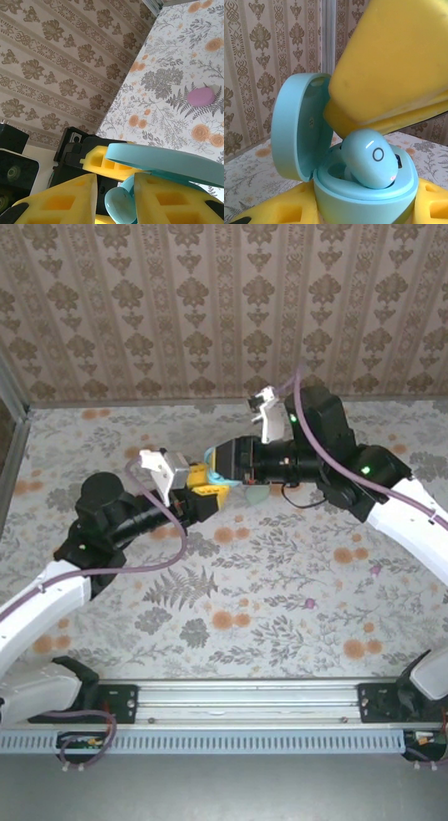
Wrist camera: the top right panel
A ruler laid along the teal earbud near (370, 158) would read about 0.020 meters.
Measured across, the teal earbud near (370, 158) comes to 0.014 meters.
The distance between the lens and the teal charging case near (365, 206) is 0.062 meters.
